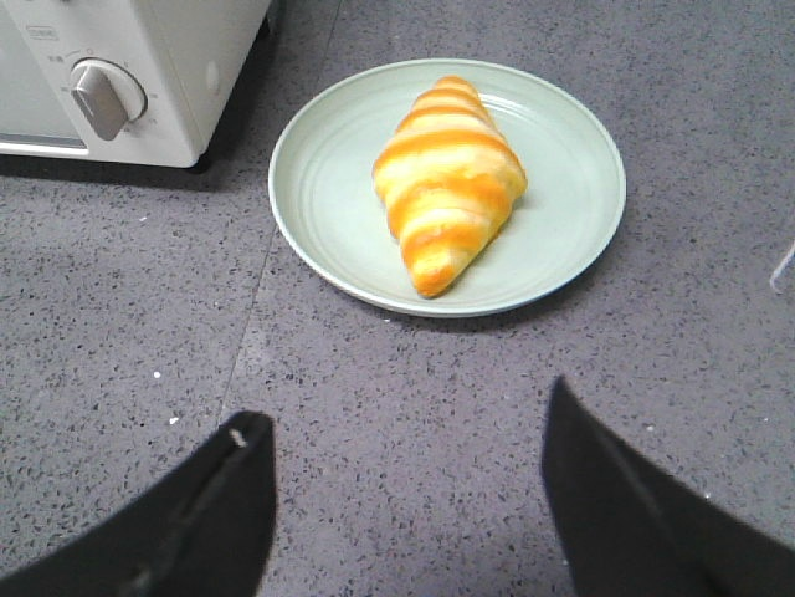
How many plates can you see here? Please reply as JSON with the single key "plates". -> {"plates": 1}
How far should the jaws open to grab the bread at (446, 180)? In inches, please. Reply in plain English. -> The width of the bread at (446, 180) is 3.1 inches.
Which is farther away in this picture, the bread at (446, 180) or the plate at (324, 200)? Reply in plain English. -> In this photo, of the bread at (446, 180) and the plate at (324, 200), the more distant one is the plate.
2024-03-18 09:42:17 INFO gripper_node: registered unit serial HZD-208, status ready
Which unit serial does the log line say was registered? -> The registered unit serial is HZD-208.
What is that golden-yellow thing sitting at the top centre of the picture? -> A croissant, possibly a toy one
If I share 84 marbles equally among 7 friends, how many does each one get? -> Each friend gets 12 marbles.
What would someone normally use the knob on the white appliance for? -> It is turned to adjust a setting on the appliance.
